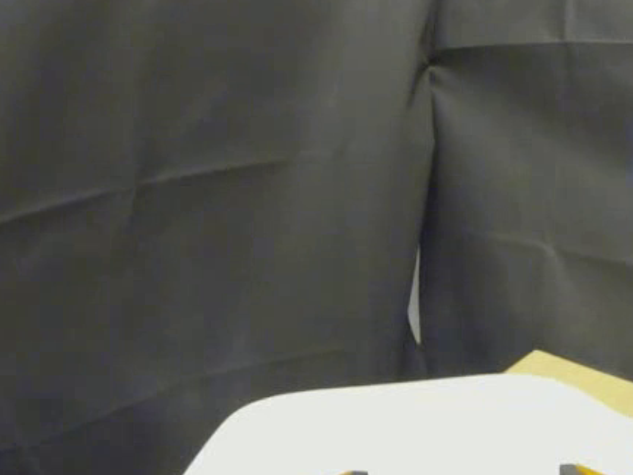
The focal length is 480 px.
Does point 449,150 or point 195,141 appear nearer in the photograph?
point 195,141

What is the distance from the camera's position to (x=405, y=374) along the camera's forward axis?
94.6cm

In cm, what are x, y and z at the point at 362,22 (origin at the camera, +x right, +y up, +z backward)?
(5.4, 43.8, -76.4)

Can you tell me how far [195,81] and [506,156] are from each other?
21.89 inches

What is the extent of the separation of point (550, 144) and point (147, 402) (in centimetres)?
84.6

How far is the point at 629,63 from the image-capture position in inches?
22.48

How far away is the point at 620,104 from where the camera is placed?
1.963 feet

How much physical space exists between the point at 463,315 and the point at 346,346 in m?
0.276

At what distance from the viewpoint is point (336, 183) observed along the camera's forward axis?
803 mm

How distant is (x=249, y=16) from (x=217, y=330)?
1.892ft

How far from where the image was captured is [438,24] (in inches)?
33.08

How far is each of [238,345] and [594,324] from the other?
0.630 meters

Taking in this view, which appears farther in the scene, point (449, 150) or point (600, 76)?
point (449, 150)

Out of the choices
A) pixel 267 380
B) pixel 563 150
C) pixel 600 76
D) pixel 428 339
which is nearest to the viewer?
pixel 600 76

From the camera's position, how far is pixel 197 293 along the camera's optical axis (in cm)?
73.7

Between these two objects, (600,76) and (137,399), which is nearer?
(600,76)

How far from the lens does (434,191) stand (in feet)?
3.045

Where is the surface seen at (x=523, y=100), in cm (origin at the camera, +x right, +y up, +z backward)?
(34.8, 28.5, -73.5)

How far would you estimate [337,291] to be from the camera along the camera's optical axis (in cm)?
83.7

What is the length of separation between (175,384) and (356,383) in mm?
360

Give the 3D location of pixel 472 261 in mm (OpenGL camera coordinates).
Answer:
(311, -54, -897)

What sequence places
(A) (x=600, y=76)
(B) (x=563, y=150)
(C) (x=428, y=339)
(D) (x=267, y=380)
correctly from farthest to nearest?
(C) (x=428, y=339), (D) (x=267, y=380), (B) (x=563, y=150), (A) (x=600, y=76)

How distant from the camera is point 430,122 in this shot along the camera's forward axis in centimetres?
86.3
